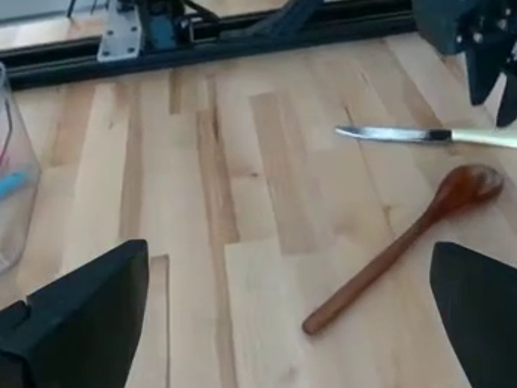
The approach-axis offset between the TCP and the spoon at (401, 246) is 22.8 cm.
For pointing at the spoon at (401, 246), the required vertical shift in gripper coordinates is down.
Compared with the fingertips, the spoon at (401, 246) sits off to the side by 10.4 cm right.
